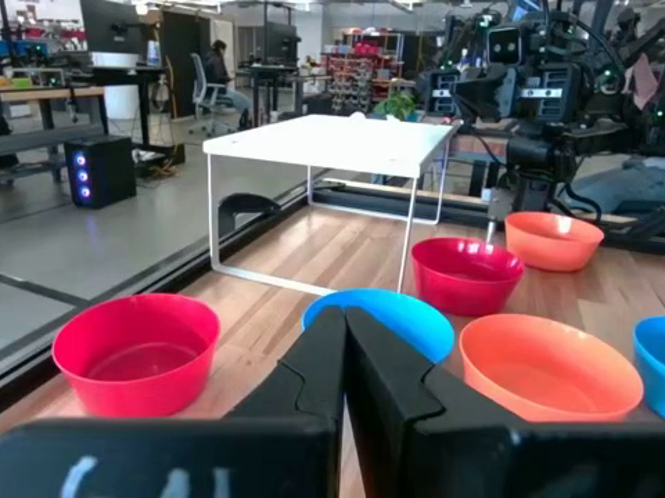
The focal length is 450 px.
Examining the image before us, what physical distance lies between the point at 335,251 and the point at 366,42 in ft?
12.187

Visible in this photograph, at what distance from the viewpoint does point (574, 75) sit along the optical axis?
0.488 metres

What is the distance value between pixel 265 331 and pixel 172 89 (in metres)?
4.139

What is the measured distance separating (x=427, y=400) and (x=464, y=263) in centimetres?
49.5

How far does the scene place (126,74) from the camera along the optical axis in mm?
3161

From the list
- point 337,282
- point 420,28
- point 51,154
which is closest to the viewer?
point 337,282

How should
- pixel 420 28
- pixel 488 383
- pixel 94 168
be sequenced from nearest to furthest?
pixel 488 383, pixel 94 168, pixel 420 28

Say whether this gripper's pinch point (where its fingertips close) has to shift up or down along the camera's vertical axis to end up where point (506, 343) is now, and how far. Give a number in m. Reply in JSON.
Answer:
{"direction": "down", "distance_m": 0.058}

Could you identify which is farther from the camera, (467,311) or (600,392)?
(467,311)

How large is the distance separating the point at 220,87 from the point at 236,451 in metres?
4.390

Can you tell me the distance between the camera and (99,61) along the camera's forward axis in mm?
3054

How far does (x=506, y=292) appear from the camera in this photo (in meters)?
0.454

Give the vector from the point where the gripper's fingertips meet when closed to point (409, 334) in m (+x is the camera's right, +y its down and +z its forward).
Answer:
(0.062, 0.054, 0.285)

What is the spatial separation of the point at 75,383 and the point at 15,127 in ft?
11.270

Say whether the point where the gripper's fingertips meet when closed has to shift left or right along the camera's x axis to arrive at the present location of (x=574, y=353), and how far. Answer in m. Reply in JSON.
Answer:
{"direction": "right", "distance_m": 0.184}

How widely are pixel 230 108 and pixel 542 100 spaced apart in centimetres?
394.5

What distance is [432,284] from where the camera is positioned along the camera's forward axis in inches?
18.00

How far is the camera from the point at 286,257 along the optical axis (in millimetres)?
567

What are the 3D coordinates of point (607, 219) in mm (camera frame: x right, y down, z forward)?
(428, -46, 723)

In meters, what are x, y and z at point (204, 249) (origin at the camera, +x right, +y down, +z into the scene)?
(-0.155, 0.001, 0.533)

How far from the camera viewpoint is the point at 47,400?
317 millimetres

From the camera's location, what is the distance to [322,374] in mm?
70

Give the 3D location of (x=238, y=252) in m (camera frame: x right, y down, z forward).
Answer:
(-0.121, 0.004, 0.571)

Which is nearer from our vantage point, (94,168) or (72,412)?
(72,412)

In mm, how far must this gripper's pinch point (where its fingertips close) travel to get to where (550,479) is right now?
74

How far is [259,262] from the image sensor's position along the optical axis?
0.549 meters

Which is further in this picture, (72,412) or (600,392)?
(600,392)
